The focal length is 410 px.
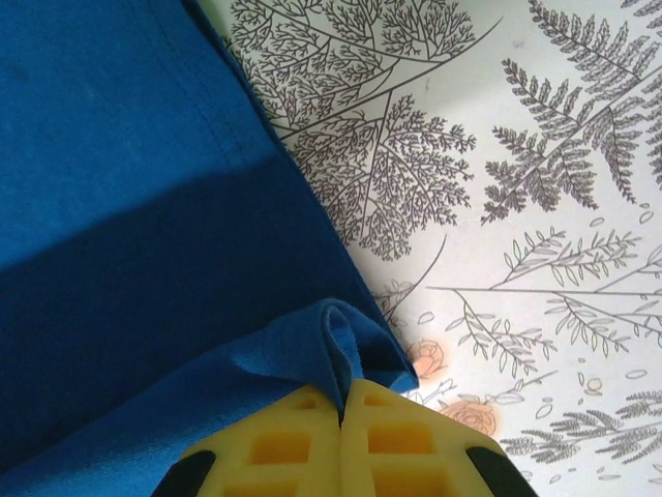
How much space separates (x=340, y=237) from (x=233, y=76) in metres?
0.067

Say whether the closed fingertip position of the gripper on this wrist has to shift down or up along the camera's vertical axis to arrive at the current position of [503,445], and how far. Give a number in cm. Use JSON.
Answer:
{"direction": "down", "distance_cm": 5.4}

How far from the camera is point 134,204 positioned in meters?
0.151

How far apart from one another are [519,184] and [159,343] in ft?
0.509

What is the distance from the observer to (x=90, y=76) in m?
0.137

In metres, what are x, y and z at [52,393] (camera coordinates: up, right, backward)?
(-0.065, -0.127, -0.179)

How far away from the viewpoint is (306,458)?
65 millimetres

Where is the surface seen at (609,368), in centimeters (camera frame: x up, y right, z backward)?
(-5.0, 11.4, -16.5)

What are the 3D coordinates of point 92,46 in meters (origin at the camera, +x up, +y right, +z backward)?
(0.067, -0.081, -0.133)

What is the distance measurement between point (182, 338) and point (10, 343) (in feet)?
0.250

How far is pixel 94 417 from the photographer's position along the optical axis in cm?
18.1

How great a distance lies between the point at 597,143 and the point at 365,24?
88mm

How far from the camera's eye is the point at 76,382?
17.7 centimetres

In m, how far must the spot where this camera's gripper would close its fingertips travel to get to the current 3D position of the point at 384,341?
0.064

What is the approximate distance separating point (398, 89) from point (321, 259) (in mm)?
66

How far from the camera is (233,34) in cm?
13.1

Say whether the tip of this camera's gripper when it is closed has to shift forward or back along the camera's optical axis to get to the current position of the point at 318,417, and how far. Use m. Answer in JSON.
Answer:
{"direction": "back", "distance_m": 0.020}

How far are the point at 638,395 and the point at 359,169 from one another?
0.152m

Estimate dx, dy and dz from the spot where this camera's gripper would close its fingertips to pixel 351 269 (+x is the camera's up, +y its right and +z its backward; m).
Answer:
(0.027, 0.005, -0.061)

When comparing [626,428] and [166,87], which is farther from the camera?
[626,428]

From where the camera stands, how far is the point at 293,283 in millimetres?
158

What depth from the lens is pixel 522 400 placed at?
0.566 feet

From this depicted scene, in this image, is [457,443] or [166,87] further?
[166,87]

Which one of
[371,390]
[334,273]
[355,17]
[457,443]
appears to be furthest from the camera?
[334,273]

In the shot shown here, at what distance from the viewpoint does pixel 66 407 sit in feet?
0.593

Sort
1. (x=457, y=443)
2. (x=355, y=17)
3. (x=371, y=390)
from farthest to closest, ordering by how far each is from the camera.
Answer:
(x=355, y=17) → (x=371, y=390) → (x=457, y=443)
